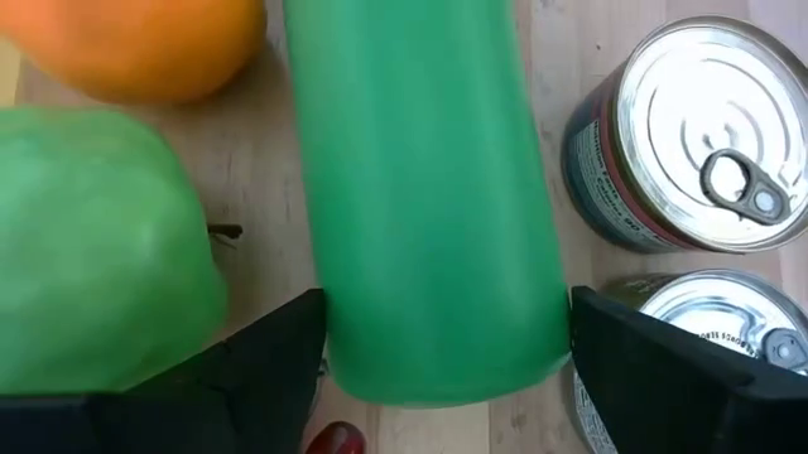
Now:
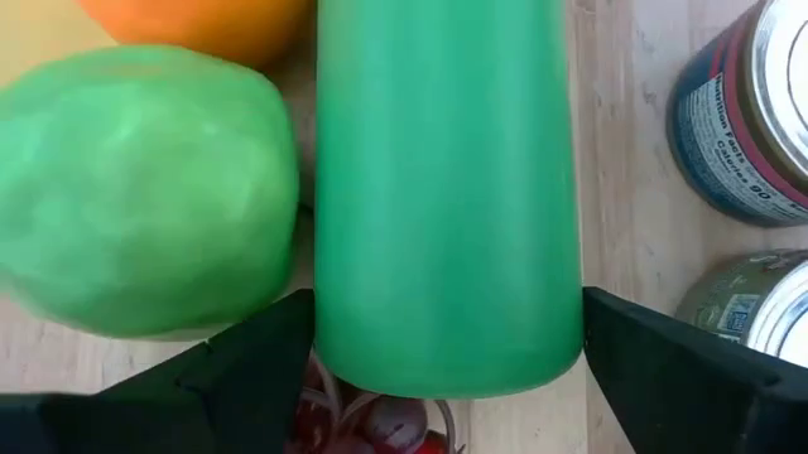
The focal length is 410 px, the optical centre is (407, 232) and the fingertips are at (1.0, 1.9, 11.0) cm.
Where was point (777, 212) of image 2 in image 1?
[646, 242]
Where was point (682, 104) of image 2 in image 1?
[571, 142]
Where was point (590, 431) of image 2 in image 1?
[491, 446]
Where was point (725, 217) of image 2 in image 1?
[612, 246]
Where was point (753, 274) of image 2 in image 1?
[627, 296]
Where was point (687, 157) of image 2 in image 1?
[577, 189]
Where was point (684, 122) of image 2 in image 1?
[573, 159]
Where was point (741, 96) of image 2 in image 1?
[612, 141]
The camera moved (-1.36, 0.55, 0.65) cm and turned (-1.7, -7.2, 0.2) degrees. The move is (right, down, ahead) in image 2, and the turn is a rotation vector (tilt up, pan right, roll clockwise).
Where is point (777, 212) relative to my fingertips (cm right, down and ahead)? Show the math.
Same point in image 1: (646, 242)
Lens distortion: small
Corrected for the turn = (646, 242) rotated by (1.7, 7.2, -0.2) degrees = (721, 229)
Disparity in x = 721 - 777 = -56 px
Pixels from centre = 721 - 407 = 314 px
Depth = (focal length · move right - pixels from centre · move ahead) / disparity = (410 · (-1.36) - 314 · 0.65) / (-56) = (-557.6 - 204.1) / (-56) = -761.7 / (-56) = 13.6 cm
Right of the camera = (x - centre x) · depth / focal length = (777 - 407) · 13.6 / 410 = 12.3 cm
Down from the camera = (y - centre y) · depth / focal length = (212 - 232) · 13.6 / 410 = -0.7 cm
Offset = (right, down, depth) - fingertips = (12.3, -0.7, 13.6) - (1.0, 1.9, 11.0) = (11.3, -2.6, 2.6) cm
Between the fingers? no
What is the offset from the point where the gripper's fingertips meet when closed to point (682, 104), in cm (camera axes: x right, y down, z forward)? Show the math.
Same point in image 1: (571, 142)
Lens distortion: small
Corrected for the turn = (571, 142) rotated by (1.7, 7.2, -0.2) degrees = (635, 122)
Disparity in x = 635 - 682 = -47 px
Pixels from centre = 635 - 407 = 228 px
Depth = (focal length · move right - pixels from centre · move ahead) / disparity = (410 · (-1.36) - 228 · 0.65) / (-47) = (-557.6 - 148.2) / (-47) = -705.8 / (-47) = 15.0 cm
Right of the camera ≈ 10.2 cm
Down from the camera ≈ -4.8 cm
Offset = (right, down, depth) - fingertips = (10.2, -4.8, 15.0) - (1.0, 1.9, 11.0) = (9.2, -6.7, 4.0) cm
Between the fingers? no
